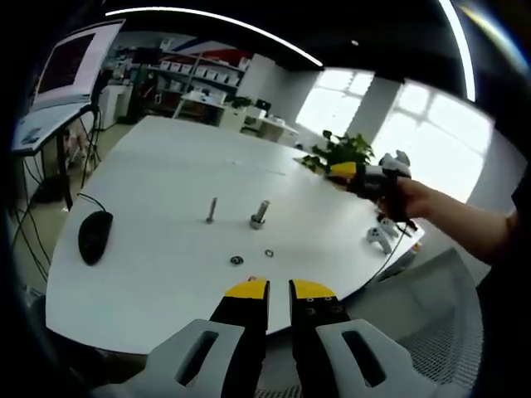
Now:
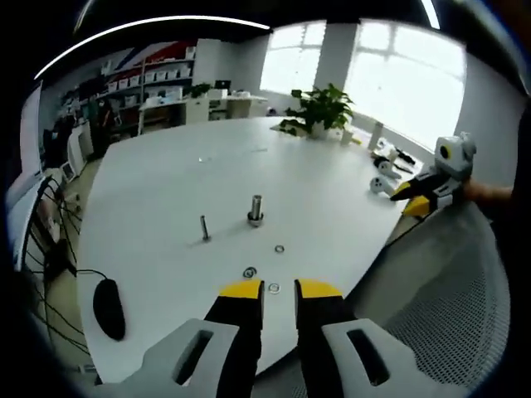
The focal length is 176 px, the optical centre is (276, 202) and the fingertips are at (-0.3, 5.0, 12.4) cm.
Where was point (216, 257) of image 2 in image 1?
[212, 239]
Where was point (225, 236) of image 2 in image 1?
[225, 226]
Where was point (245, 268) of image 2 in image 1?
[233, 256]
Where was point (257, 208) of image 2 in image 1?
[262, 212]
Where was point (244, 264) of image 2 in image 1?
[233, 253]
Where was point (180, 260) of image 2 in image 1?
[179, 228]
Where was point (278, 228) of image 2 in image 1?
[274, 237]
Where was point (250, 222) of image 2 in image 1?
[251, 223]
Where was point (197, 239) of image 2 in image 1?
[201, 218]
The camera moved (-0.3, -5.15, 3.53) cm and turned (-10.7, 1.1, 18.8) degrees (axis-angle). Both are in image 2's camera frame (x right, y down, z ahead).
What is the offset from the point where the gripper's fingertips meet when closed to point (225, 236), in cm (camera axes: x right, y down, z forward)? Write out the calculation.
Match in image 1: (225, 226)
Lens distortion: small
Without the rotation = (225, 226) rotated by (10.7, -1.1, -18.8) degrees = (227, 209)
Shift in y = 209 - 236 = -27 px
Pixels from centre = 209 - 202 = 7 px
Depth = (focal length * move down - pixels from centre * move ahead) / shift = (176 * (-5.15) - 7 * 3.53) / (-27) = (-906.4 - 24.71) / (-27) = -931.11 / (-27) = 34.5 cm
Right of the camera: about -10.4 cm
Down from the camera: about 7.0 cm
Offset = (right, down, depth) - fingertips = (-10.4, 7.0, 34.5) - (-0.3, 5.0, 12.4) = (-10.1, 2.0, 22.1) cm
If I closed now, would that point be between the fingertips? no
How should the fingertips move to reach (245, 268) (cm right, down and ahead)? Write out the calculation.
Match in image 1: (233, 256)
Lens distortion: small
Without the rotation = (233, 256) rotated by (10.7, -1.1, -18.8) degrees = (245, 233)
Shift in y = 233 - 268 = -35 px
Pixels from centre = 233 - 202 = 31 px
Depth = (focal length * move down - pixels from centre * move ahead) / shift = (176 * (-5.15) - 31 * 3.53) / (-35) = (-906.4 - 109.43) / (-35) = -1015.83 / (-35) = 29.0 cm
Right of the camera: about -5.4 cm
Down from the camera: about 11.7 cm
Offset = (right, down, depth) - fingertips = (-5.4, 11.7, 29.0) - (-0.3, 5.0, 12.4) = (-5.1, 6.7, 16.6) cm
If I closed now, would that point be between the fingertips? no
